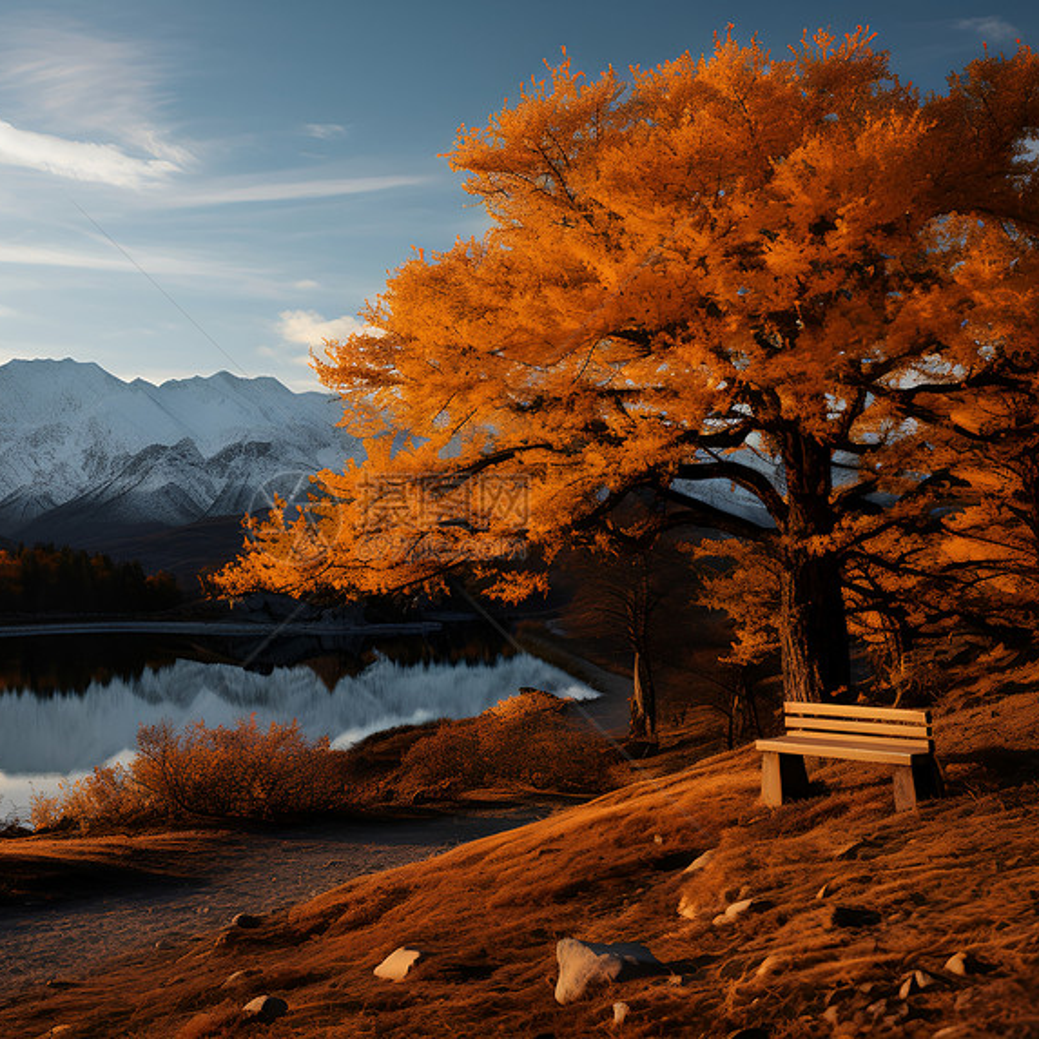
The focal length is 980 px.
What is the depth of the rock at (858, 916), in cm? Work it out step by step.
Opposite edges: (830, 916), (881, 916)
Actual size ~ 31.6 cm
Apparent size = 881 - 830 = 51 px
Distance from the camera = focal length * actual size / apparent size = 980 * 31.6 / 51 = 607.2 cm
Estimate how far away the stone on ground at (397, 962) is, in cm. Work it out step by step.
Opposite edges: (382, 978), (416, 949)
Actual size ~ 33.5 cm
Apparent size = sqrt((416 - 382)**2 + (978 - 949)**2) = 45 px
Distance from the camera = focal length * actual size / apparent size = 980 * 33.5 / 45 = 729.6 cm
